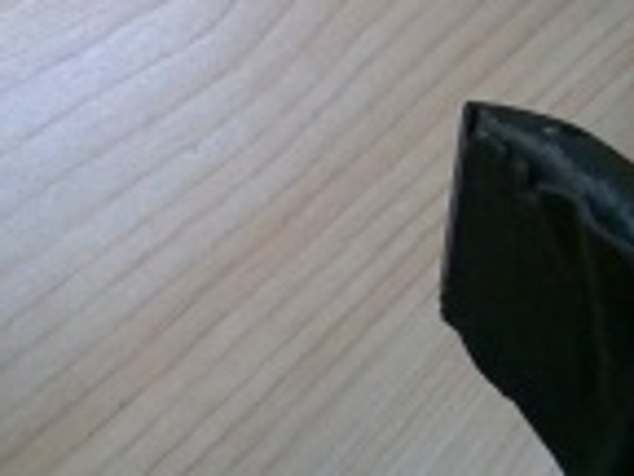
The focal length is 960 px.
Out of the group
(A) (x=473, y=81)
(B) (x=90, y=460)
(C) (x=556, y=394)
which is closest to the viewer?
(C) (x=556, y=394)

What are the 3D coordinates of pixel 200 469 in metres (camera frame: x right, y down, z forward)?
(-0.020, 0.038, 0.160)

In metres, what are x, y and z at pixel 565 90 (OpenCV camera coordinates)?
(0.055, -0.034, 0.234)

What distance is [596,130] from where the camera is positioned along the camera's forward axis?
0.771 feet

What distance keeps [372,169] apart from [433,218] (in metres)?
0.016

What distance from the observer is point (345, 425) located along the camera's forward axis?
177 millimetres

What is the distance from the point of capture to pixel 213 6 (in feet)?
0.624

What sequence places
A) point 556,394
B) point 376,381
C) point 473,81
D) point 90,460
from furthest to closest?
point 473,81, point 376,381, point 90,460, point 556,394

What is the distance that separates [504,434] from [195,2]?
0.332ft

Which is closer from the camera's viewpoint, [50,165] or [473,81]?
[50,165]

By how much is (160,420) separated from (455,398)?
0.196 ft

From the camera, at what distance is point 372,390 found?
18.2 cm

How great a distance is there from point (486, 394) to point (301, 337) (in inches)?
1.57

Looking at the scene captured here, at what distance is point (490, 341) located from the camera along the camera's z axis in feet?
0.333

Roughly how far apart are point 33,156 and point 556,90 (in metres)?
0.127

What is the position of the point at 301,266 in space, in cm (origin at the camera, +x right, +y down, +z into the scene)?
(-0.4, 0.5, 18.2)

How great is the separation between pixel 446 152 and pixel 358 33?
0.102 feet

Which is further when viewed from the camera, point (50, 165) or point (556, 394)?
point (50, 165)

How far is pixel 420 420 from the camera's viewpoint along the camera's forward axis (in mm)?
185

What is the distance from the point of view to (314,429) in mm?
173

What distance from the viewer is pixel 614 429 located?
8.4 centimetres

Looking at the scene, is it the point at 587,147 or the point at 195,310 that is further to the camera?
the point at 195,310

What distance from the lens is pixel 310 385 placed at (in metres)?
0.175
